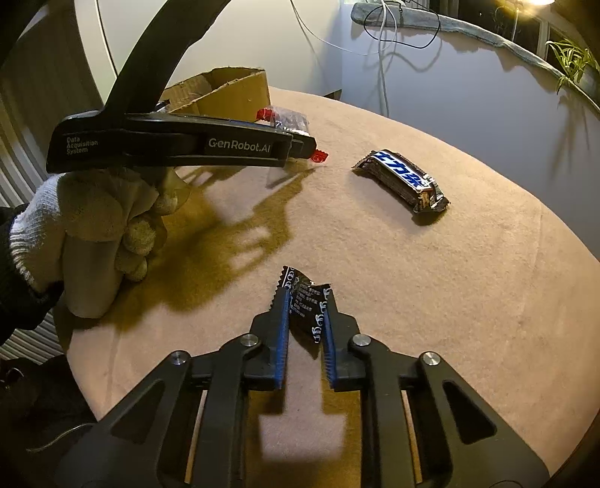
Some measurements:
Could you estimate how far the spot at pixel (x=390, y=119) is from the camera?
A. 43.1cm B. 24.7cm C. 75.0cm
B
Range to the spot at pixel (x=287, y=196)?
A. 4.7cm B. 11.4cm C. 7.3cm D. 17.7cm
D
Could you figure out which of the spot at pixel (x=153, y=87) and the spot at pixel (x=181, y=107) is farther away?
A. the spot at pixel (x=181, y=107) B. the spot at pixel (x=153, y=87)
A
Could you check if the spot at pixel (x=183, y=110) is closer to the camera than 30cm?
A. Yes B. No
A
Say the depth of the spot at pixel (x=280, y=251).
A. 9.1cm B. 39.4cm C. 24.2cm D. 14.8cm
D
